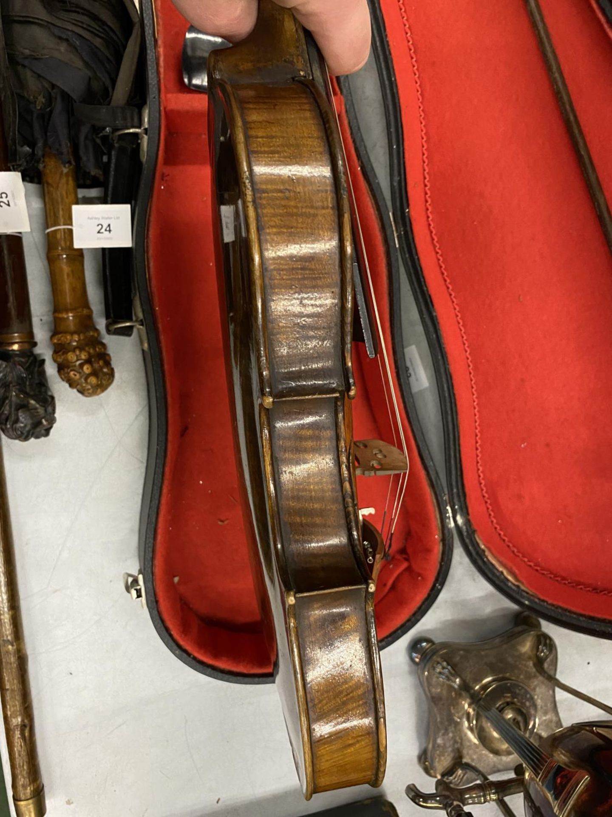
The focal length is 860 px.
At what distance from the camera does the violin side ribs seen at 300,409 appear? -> Roughly 39.2 centimeters.
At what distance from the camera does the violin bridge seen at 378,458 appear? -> Roughly 45.3 centimeters.
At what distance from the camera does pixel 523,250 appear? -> Roughly 59.2 centimeters.
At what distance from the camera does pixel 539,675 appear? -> Roughly 63.6 centimeters.
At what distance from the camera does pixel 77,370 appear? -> Roughly 53.0 centimeters.
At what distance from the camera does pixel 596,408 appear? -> Roughly 60.5 centimeters.
